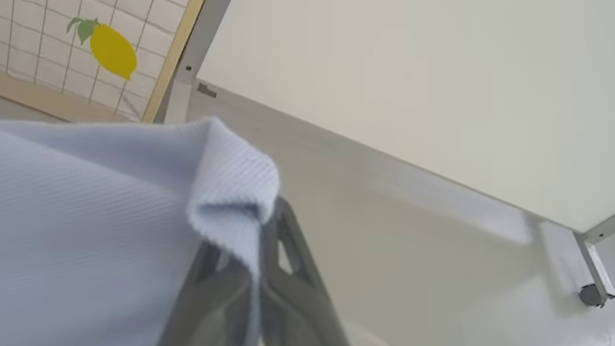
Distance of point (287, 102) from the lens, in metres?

1.071 m

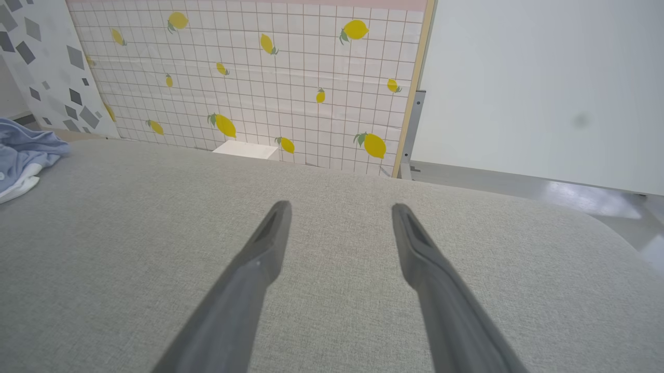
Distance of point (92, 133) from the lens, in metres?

1.176 m

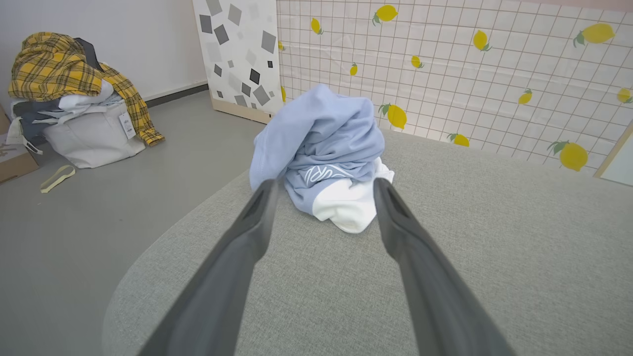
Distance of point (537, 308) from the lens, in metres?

0.196 m

